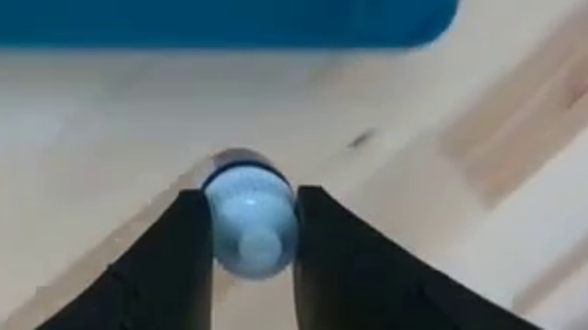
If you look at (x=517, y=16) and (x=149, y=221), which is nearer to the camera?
(x=149, y=221)

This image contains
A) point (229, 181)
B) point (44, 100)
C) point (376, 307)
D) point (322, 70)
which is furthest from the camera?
point (322, 70)

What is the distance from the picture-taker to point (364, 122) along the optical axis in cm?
26.2

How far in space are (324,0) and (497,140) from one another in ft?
0.296

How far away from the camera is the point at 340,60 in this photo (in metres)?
0.258

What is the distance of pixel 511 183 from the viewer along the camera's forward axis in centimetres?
27.8

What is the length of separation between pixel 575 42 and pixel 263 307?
6.54 inches

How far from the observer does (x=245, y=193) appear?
3.95 inches

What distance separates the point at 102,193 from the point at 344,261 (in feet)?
0.597

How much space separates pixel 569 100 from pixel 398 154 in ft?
0.246

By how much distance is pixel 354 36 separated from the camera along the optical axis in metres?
0.257

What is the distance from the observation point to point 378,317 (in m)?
0.068

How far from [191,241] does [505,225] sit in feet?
0.716

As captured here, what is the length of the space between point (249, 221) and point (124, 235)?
0.530ft

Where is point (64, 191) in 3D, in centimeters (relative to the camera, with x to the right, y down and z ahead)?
(-8.9, 1.1, 24.0)

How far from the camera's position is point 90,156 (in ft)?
0.791

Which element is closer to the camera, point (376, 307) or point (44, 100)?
point (376, 307)

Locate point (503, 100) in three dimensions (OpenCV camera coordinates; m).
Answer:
(0.083, -0.027, 0.273)

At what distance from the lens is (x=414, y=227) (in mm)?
271

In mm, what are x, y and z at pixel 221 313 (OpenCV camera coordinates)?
(-30, 58, 258)

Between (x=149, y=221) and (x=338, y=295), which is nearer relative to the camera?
(x=338, y=295)

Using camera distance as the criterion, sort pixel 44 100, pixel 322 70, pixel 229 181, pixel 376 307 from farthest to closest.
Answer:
pixel 322 70
pixel 44 100
pixel 229 181
pixel 376 307

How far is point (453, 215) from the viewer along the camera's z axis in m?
0.274
